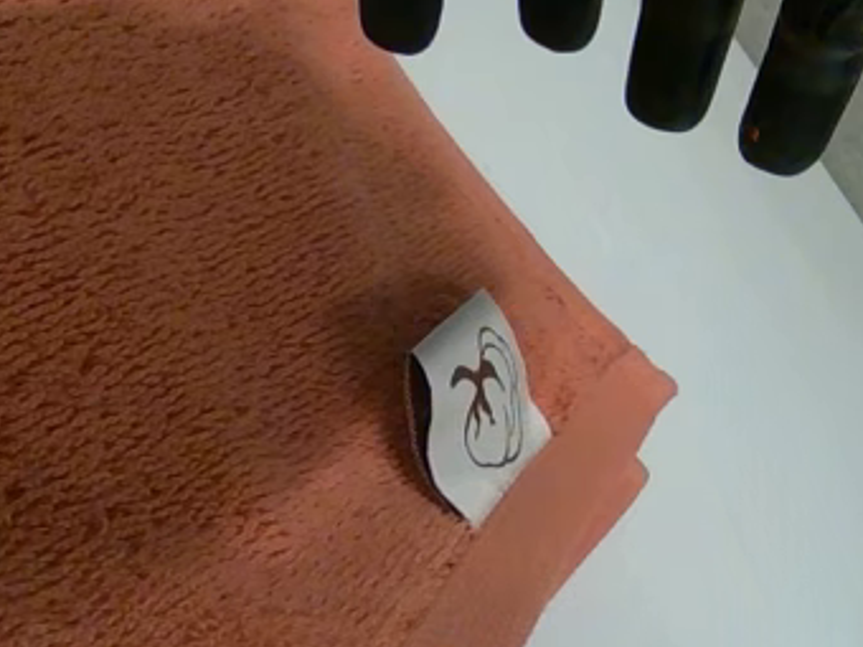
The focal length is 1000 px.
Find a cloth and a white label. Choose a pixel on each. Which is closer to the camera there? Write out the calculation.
Cloth: at (72, 556), depth ≈ 11.9 cm
White label: at (475, 419), depth ≈ 18.4 cm
Depths: 11.9 < 18.4
Answer: cloth
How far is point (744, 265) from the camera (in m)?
0.386
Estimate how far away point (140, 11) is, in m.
0.179
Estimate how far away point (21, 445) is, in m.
0.121
